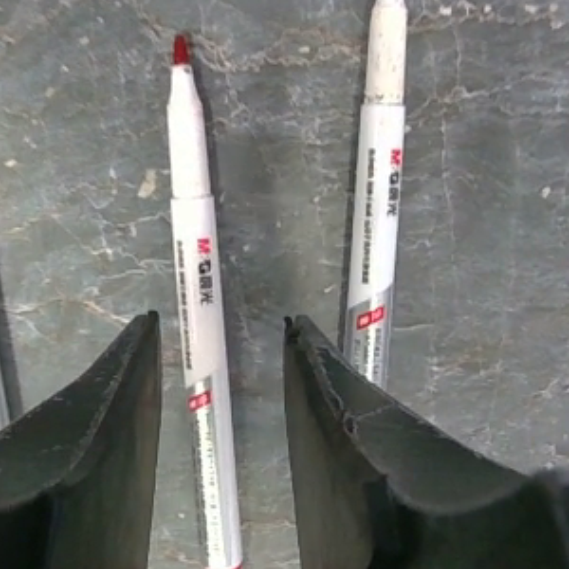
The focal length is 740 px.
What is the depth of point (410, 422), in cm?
9.4
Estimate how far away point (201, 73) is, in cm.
16.8
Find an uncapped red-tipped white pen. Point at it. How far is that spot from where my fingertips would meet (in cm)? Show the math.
Where the fingertips would meet: pixel (221, 340), depth ≈ 14.9 cm
Uncapped red-tipped white pen: pixel (200, 312), depth ≈ 16.9 cm
Ahead = object depth − fingertip depth = 16.9 − 14.9 = 2.0 cm
Right of the fingertips ≈ -0.5 cm
Down from the fingertips ≈ -0.4 cm
Straight-line distance = √(ahead² + right² + down²) = √(2.0² + (-0.5)² + (-0.4)²) = 2.1 cm
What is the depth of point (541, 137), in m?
0.17
